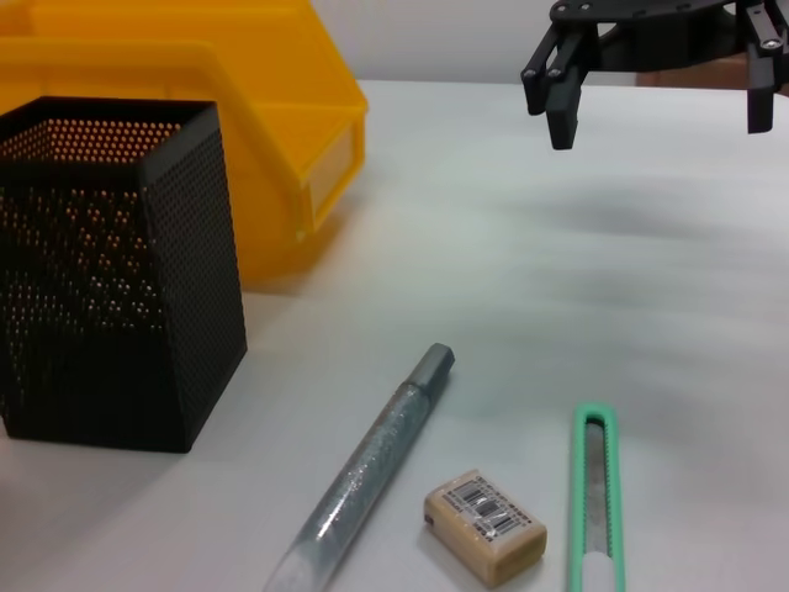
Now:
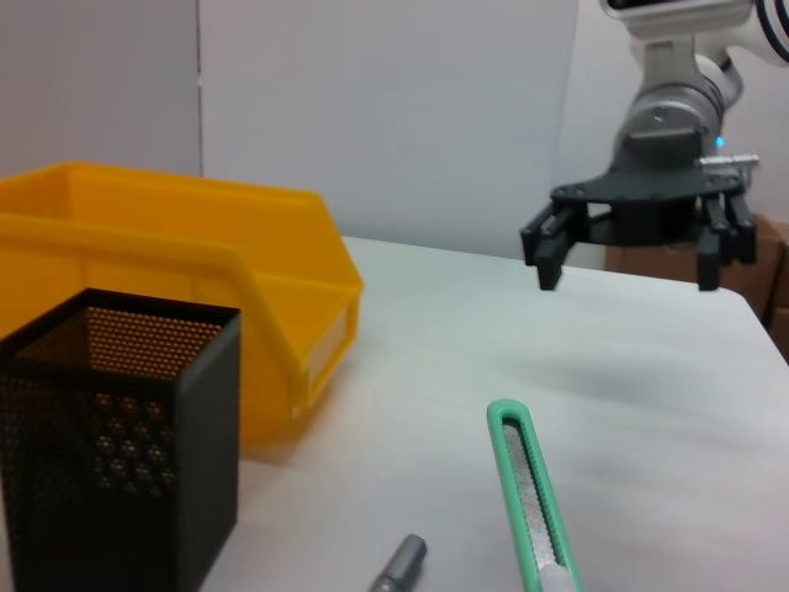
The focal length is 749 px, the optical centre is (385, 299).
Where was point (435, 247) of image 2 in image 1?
[449, 82]
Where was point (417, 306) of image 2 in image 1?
[431, 138]
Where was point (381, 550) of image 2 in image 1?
[401, 368]
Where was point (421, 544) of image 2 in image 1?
[447, 352]
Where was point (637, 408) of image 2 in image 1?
[677, 217]
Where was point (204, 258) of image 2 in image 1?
[175, 62]
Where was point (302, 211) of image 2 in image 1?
[290, 21]
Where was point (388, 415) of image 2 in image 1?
[404, 242]
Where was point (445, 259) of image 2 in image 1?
[460, 91]
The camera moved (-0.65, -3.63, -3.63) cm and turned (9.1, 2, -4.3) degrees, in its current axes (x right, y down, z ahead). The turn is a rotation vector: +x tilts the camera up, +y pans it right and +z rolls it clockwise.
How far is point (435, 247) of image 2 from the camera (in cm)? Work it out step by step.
Match in image 1: (449, 82)
Lens distortion: small
Without the rotation = (449, 82) rotated by (-9.1, -2, 4.3) degrees = (432, 211)
Parallax in y = 211 - 247 = -36 px
Pixels from centre = 211 - 299 = -88 px
Depth = (focal length * move down - pixels from centre * move ahead) / parallax = (749 * (-3.63) - (-88) * (-3.63)) / (-36) = (-2718.87 - 319.44) / (-36) = -3038.31 / (-36) = 84.4 cm
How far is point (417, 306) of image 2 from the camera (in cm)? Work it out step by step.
Match in image 1: (431, 138)
Lens distortion: small
Without the rotation = (431, 138) rotated by (-9.1, -2, 4.3) degrees = (411, 262)
Parallax in y = 262 - 306 = -44 px
Pixels from centre = 262 - 299 = -37 px
Depth = (focal length * move down - pixels from centre * move ahead) / parallax = (749 * (-3.63) - (-37) * (-3.63)) / (-44) = (-2718.87 - 134.31) / (-44) = -2853.18 / (-44) = 64.8 cm
